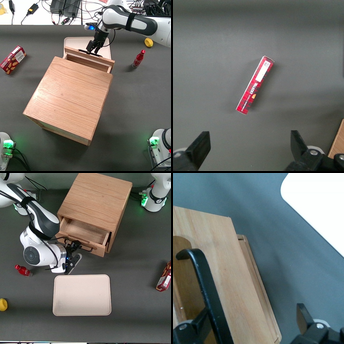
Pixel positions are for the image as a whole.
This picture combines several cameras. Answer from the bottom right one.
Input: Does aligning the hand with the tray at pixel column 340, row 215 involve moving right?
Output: yes
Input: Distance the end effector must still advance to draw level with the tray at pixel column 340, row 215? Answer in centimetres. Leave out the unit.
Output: 15.3
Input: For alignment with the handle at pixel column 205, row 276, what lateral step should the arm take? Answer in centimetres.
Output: left 4.4
